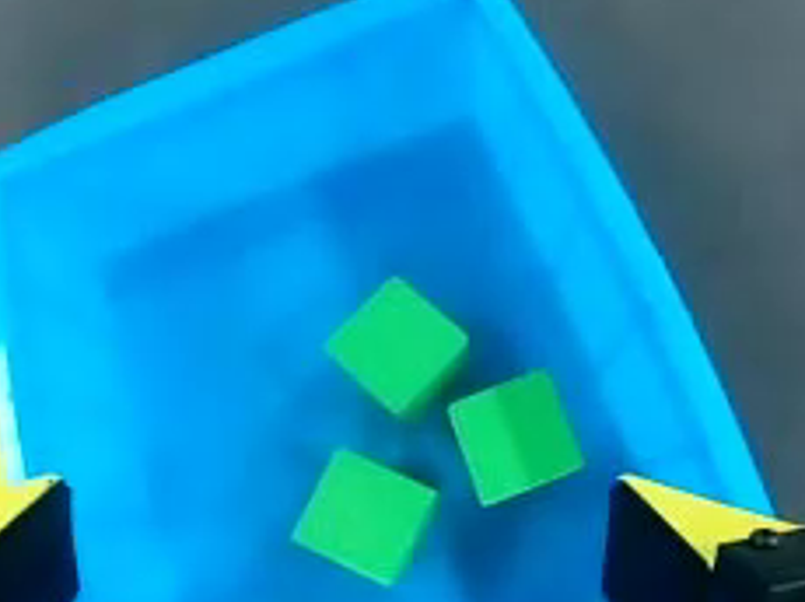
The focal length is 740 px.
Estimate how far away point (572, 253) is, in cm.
21.1
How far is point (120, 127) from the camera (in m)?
0.21
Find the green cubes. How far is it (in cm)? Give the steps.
Pixel: (397, 351)
Endpoints: (361, 308), (442, 390)
Span in pixels = √((442 − 361)² + (390 − 308)²) = 115 px
Physical span ≈ 3.2 cm
Depth = focal length × physical span / span in pixels = 740 × 3.2 / 115 = 20.6 cm
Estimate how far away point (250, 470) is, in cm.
22.8
